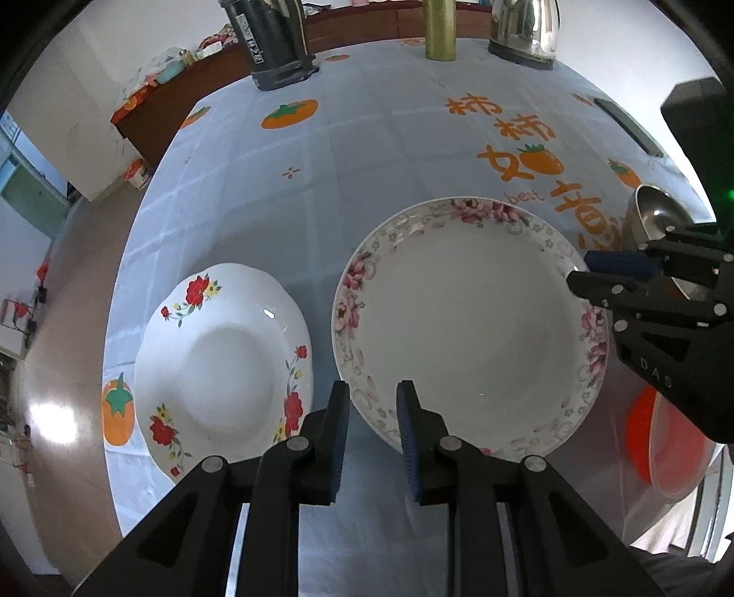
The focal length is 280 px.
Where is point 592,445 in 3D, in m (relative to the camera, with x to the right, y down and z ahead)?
(0.160, 0.093, 0.140)

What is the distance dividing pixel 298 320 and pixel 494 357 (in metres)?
0.128

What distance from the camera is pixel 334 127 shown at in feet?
0.957

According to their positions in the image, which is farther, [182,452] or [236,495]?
[182,452]

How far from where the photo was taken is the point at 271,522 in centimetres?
4.8

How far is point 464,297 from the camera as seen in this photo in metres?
0.180

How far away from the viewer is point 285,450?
7.4 centimetres

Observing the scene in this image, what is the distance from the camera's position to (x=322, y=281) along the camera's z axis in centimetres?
21.5

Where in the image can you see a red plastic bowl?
(661, 445)

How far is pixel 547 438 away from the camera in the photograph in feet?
0.415

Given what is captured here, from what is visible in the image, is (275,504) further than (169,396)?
No

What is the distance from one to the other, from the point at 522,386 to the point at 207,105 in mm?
775

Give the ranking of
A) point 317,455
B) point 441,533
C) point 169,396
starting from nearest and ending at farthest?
point 317,455
point 441,533
point 169,396

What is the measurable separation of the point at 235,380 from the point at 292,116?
1.184ft

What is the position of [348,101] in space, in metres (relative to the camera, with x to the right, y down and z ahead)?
(-0.030, -0.306, 0.316)

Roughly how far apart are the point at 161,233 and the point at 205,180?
93 millimetres

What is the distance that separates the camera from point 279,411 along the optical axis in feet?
0.571

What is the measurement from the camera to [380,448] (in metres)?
0.167
